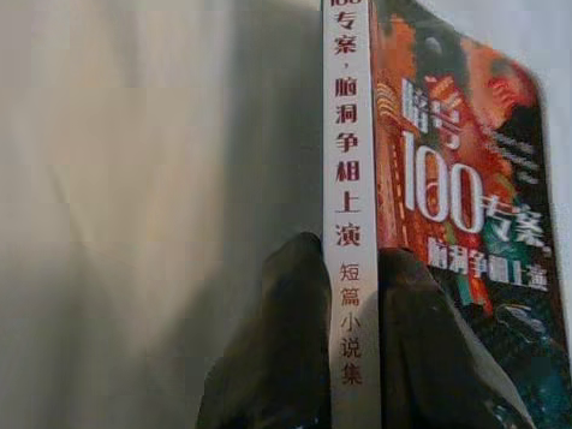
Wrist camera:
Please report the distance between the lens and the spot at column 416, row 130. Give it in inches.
5.7 inches
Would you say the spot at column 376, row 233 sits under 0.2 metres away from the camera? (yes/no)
Yes
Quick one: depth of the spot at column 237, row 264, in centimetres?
12.8 centimetres
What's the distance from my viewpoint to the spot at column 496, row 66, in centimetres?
17.9 centimetres
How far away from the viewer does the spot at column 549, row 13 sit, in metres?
0.249 metres
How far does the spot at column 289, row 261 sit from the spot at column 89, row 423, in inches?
2.3 inches
